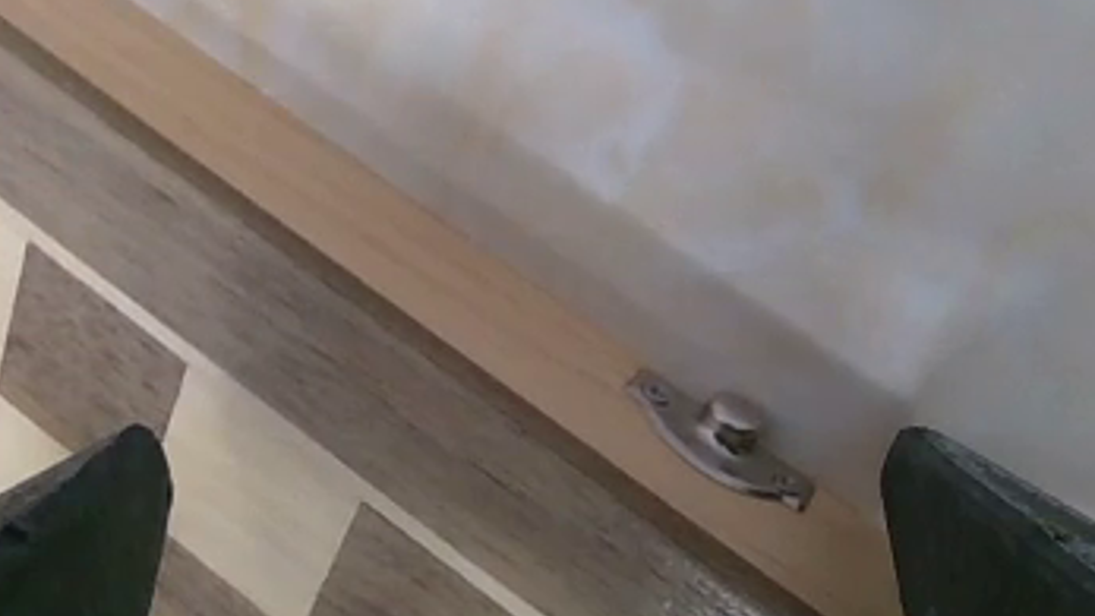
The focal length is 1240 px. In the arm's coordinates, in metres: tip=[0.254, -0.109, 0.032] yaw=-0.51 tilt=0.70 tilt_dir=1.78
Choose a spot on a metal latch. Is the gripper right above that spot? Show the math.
Metal latch: pixel (717, 434)
Going straight down, the gripper lands at: (527, 456)
Gap right in the image ≈ 0.019 m
Gap up in the image ≈ 0.001 m
Image right, in the arm's axes = (cos(yaw), sin(yaw)) = (cos(-0.51), sin(-0.51)) = (0.873, -0.488)
Image up, in the arm's axes = (-sin(yaw), cos(yaw)) = (0.488, 0.873)
Move = gap right · image right + gap up · image up = 0.019 · (0.873, -0.488) + 0.001 · (0.488, 0.873) = (0.017, -0.008) m
Target = tip + move = (0.254, -0.109) + (0.017, -0.008) = (0.271, -0.117) m
Length of the move = √(0.017² + (-0.008)²) = 0.019 m
Lined up (within 0.02 m)? 0.019 < 0.02, so yes
